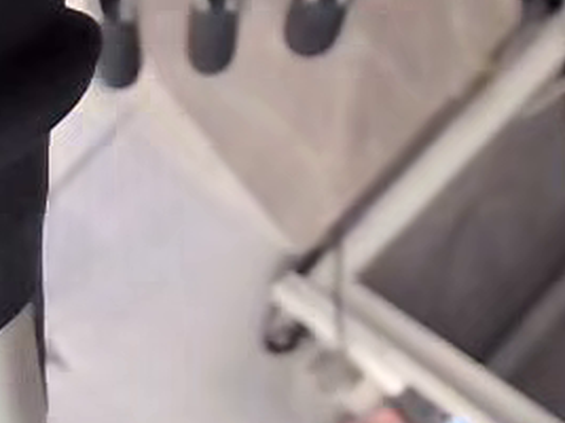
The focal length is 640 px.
Between the spot at (221, 337) and the spot at (481, 415), the nearer to the camera turns out to be the spot at (481, 415).
From the viewpoint of this photo, the spot at (248, 392) is 1.135 m away.
From the camera's viewpoint, the closer of the spot at (5, 295) and the spot at (322, 358) is the spot at (5, 295).
In this image, the depth of the spot at (3, 142) is roughly 0.063 m.
Along the camera's viewing axis, the spot at (331, 295) is 0.968 m out.
The distance of the spot at (248, 392) from the spot at (481, 415) is about 0.419 m.
